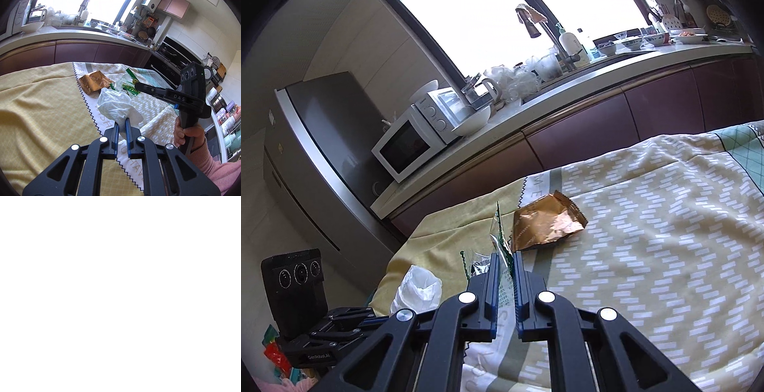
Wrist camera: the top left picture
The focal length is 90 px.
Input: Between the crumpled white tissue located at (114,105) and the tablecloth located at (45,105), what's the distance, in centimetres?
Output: 17.2 centimetres
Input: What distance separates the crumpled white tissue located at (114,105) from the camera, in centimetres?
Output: 11.8 centimetres
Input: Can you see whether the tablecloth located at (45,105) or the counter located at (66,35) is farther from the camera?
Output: The counter
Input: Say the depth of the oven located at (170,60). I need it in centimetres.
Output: 137.1 centimetres
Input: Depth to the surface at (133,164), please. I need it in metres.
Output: 0.160 metres
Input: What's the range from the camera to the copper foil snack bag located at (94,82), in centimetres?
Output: 26.1 centimetres
